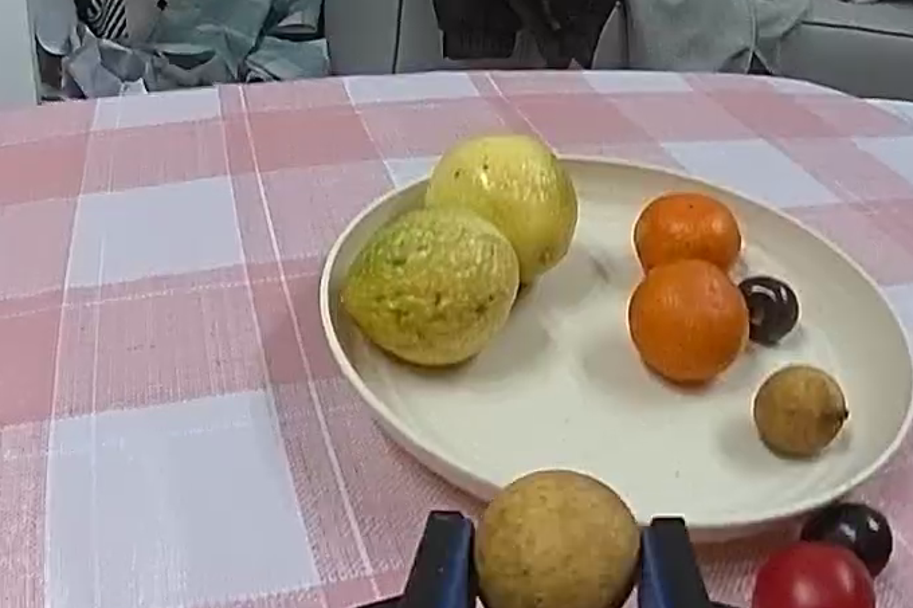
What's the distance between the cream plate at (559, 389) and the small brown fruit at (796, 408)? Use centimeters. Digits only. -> 7.5
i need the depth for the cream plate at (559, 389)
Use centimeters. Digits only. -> 26.5
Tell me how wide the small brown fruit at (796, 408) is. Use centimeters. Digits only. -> 2.8
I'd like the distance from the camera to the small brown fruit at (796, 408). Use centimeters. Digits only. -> 23.9
